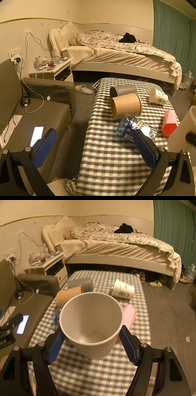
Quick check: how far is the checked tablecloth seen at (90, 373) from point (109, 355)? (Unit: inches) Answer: Around 3 inches
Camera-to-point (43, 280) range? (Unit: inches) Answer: Around 26 inches
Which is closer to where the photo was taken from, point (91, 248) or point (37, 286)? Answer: Point (37, 286)
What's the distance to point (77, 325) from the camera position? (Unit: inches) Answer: Around 5 inches
